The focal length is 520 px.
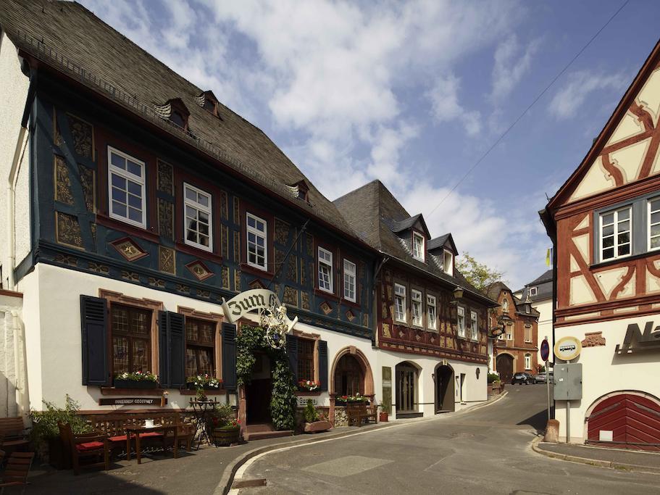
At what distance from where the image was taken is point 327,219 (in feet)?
60.0

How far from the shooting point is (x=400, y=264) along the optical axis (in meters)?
22.3

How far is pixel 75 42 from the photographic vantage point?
13064mm

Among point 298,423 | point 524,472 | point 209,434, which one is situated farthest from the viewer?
point 298,423

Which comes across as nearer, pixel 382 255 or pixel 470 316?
pixel 382 255

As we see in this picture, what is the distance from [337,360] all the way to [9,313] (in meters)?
11.0

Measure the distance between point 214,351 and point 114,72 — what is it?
7.72 metres

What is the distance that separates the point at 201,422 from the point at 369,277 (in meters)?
10.4

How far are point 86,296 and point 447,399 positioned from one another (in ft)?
67.6

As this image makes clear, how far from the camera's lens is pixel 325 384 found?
56.5 feet

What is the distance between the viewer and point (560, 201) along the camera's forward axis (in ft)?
52.1

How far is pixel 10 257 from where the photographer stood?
1079 cm

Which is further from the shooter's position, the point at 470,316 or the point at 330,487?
the point at 470,316

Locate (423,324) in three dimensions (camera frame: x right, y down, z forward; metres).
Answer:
(4.33, 3.57, 24.05)

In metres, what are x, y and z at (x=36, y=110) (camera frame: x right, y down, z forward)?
(-5.52, -2.58, 9.67)

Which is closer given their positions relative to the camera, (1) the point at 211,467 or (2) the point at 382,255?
(1) the point at 211,467

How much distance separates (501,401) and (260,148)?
20.0 m

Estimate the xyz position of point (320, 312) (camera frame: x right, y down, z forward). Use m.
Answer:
(-0.32, 2.22, 17.61)

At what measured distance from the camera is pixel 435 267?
87.3 ft

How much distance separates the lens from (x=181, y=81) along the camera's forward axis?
17908 millimetres

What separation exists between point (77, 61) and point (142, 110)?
1761 mm

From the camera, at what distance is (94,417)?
9.60 meters

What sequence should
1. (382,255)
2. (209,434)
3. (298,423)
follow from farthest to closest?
(382,255) → (298,423) → (209,434)
